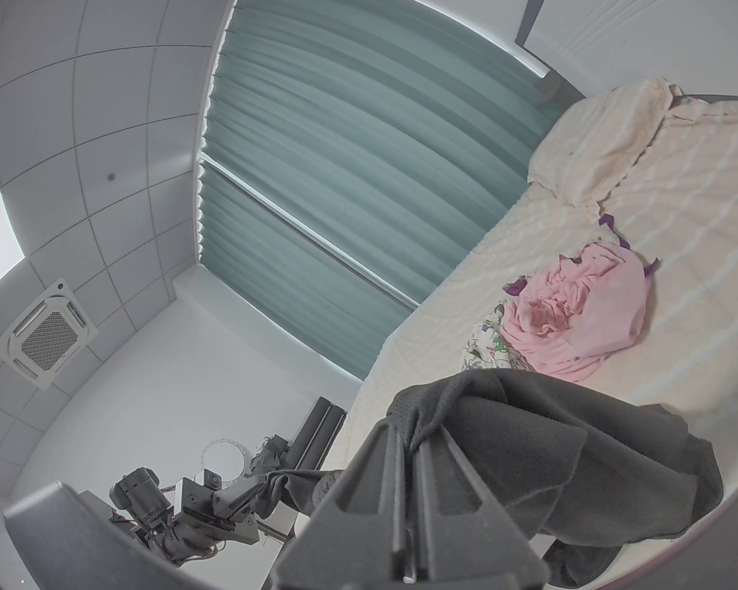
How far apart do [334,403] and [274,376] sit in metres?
0.783

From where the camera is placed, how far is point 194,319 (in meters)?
2.910

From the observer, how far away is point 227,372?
9.011 feet

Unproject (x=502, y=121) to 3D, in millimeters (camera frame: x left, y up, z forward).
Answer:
(-729, 985, 1104)

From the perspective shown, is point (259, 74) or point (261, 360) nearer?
point (259, 74)

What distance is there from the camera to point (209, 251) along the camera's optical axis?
289.7cm

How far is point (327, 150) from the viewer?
1.612m

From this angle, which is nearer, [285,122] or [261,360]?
[285,122]

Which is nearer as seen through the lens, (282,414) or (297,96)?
(297,96)

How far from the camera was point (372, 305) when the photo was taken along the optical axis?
233.7 centimetres

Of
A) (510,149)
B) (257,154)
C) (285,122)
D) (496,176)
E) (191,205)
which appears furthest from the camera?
(191,205)

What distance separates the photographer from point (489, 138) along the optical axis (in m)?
1.190

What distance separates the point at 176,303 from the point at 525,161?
4015mm

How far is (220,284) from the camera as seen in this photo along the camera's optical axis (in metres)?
3.147

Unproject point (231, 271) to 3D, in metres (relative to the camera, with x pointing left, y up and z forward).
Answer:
(1.714, 0.282, 2.936)

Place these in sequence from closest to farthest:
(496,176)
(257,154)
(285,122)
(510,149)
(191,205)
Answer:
(510,149) → (496,176) → (285,122) → (257,154) → (191,205)

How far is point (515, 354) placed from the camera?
38.3 centimetres

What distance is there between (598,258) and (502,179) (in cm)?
122.8

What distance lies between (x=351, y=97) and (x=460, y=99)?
0.678m

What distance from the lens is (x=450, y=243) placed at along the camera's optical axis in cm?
167.7

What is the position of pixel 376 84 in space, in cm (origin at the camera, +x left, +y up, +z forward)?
(-1.2, 126.9, 123.7)

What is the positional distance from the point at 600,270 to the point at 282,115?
81.87 inches

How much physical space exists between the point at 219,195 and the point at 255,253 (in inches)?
28.06
